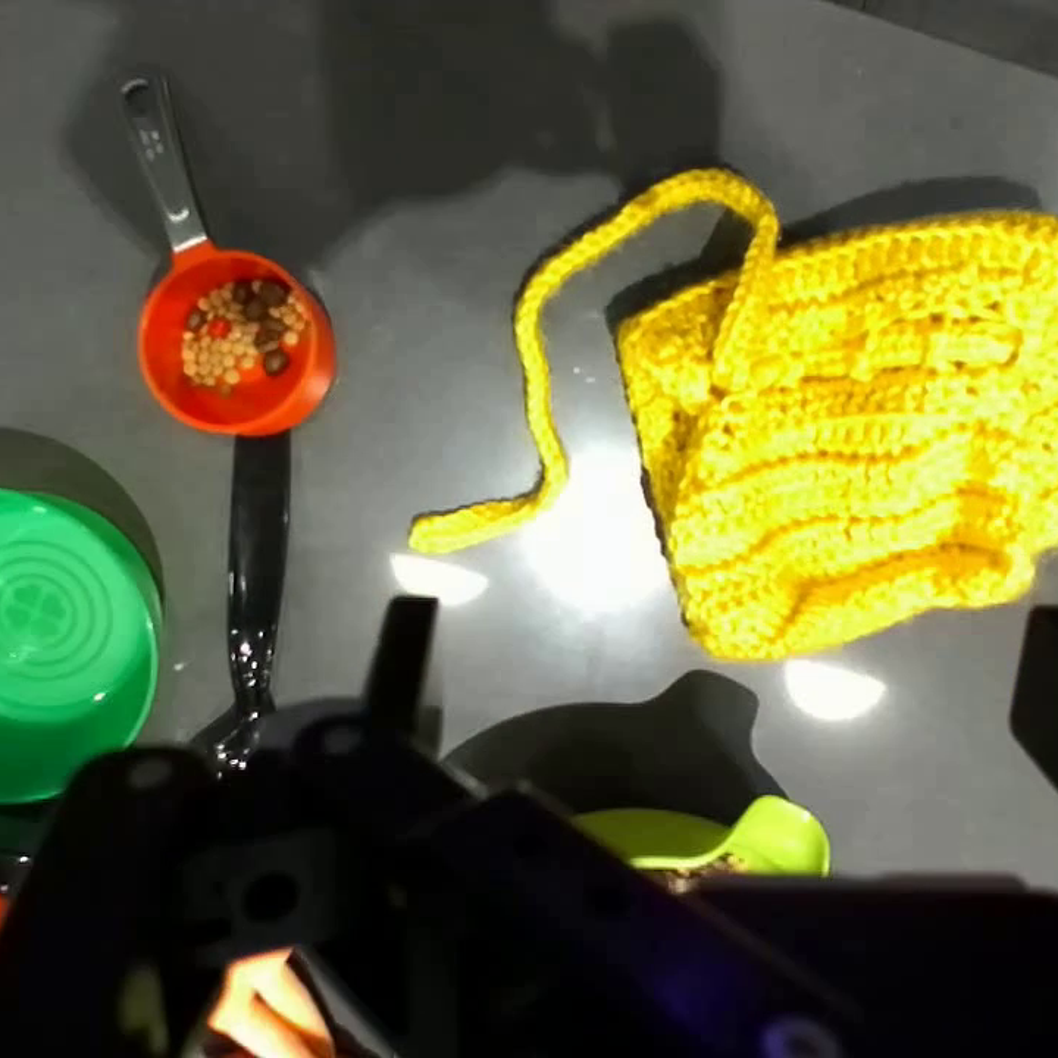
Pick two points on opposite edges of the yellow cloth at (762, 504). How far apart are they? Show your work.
Real size ~ 15.1 cm
Edge pixels: (742, 662), (797, 242)
Size in pixels = sqrt((797 - 742)**2 + (662 - 242)**2) = 424 px
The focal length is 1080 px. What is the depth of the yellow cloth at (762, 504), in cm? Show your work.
Depth = focal length * real size / size in pixels = 1080 * 15.1 / 424 = 38.5 cm
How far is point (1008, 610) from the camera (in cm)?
44.7
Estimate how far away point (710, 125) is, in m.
0.395
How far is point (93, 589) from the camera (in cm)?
42.1
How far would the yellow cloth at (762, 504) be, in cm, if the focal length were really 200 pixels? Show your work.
Depth = focal length * real size / size in pixels = 200 * 15.1 / 424 = 7.1 cm
